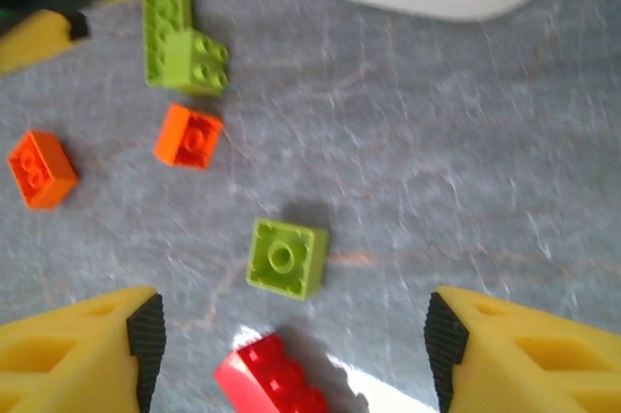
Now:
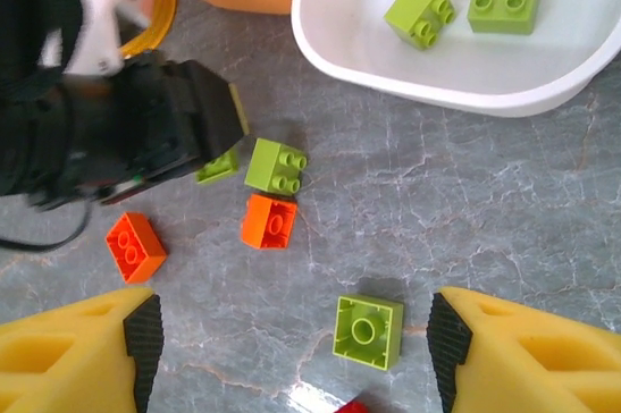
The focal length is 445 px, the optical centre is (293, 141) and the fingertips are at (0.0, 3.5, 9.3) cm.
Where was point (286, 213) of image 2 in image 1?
[208, 129]
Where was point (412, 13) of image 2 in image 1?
out of view
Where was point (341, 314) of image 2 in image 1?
[259, 240]
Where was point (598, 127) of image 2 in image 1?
[556, 34]
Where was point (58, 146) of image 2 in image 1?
out of view
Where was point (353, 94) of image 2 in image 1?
out of view
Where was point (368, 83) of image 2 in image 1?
out of view
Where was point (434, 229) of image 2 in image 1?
[368, 149]
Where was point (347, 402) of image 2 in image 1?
[264, 335]
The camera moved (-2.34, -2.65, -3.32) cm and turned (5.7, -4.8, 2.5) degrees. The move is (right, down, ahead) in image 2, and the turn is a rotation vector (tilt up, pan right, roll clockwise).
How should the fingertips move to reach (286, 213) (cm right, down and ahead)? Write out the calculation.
Same point in image 1: (208, 129)
Lens distortion: small
With the camera's turn undone = (208, 129) rotated by (-5.7, 4.8, -2.5) degrees = (246, 176)
Parallax in x = 246 - 286 = -40 px
Pixels from centre = 246 - 293 = -47 px
Depth = (focal length * move right - pixels from centre * move ahead) / parallax = (445 * (-2.34) - (-47) * (-3.32)) / (-40) = (-1041.3 - 156.04) / (-40) = -1197.34 / (-40) = 29.9 cm
Right of the camera = (x - centre x) * depth / focal length = (286 - 293) * 29.9 / 445 = -0.5 cm
Down from the camera = (y - centre y) * depth / focal length = (213 - 141) * 29.9 / 445 = 4.8 cm
Offset = (right, down, depth) - fingertips = (-0.5, 4.8, 29.9) - (0.0, 3.5, 9.3) = (-0.5, 1.3, 20.6) cm
Between the fingers? no
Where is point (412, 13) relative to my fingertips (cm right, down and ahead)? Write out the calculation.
Same point in image 1: out of view, so can't triangulate
Depth by eye ~ 24.9 cm
Right of the camera = (x - centre x) * depth / focal length = (412 - 293) * 24.9 / 445 = 6.7 cm
Down from the camera = (y - centre y) * depth / focal length = (13 - 141) * 24.9 / 445 = -7.2 cm
Offset = (right, down, depth) - fingertips = (6.7, -7.2, 24.9) - (0.0, 3.5, 9.3) = (6.7, -10.7, 15.6) cm
Between the fingers? no
